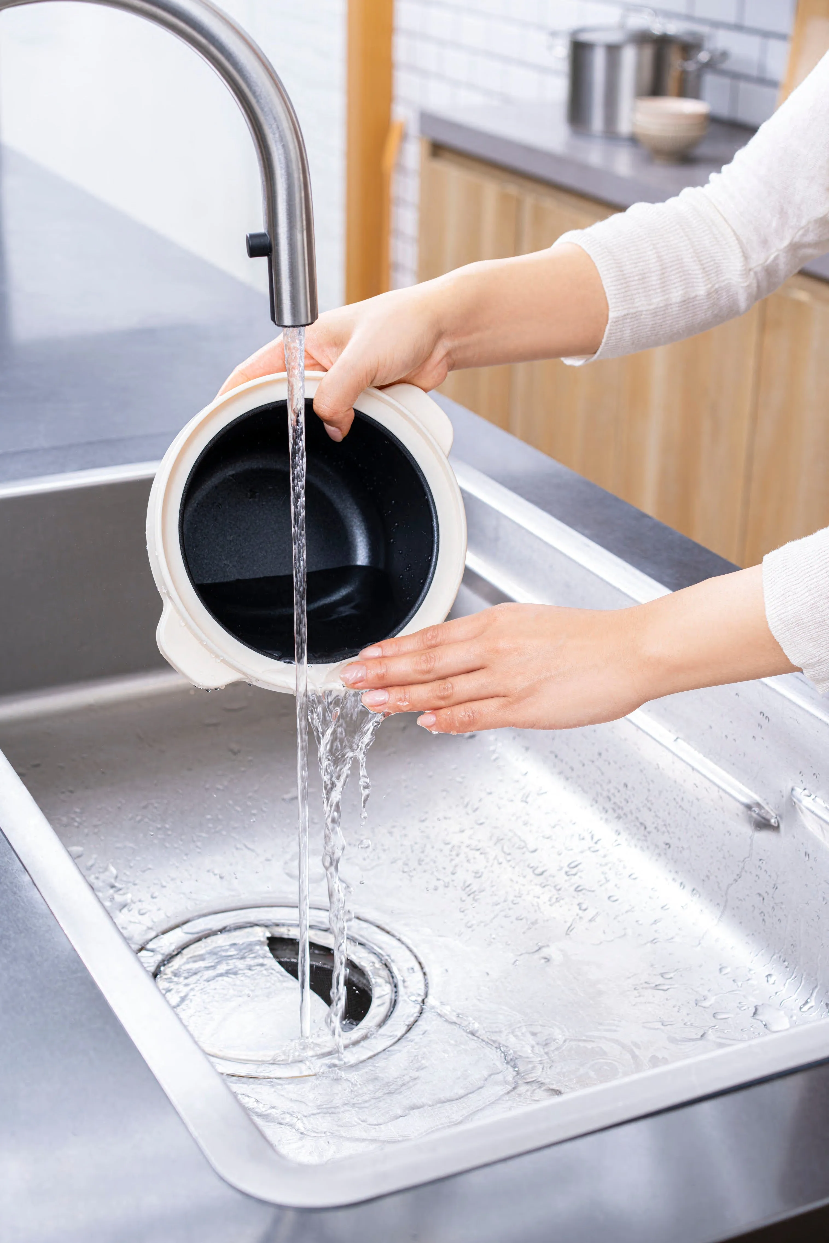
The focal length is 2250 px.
Prompt: The ceramic bowl at pixel (670, 126) — how wide is it in reality?
Response: about 0.3 ft

Prompt: How wide does the white cooking pot measure?
Response: about 0.6 ft

Prompt: I'm curious how long the drain strainer is.
Response: about 0.6 ft

Prompt: Depth reading at the white cooking pot?
Response: about 5.0 ft

Prompt: Need depth of the ceramic bowl at pixel (670, 126) from the camera.
Response: about 9.9 ft

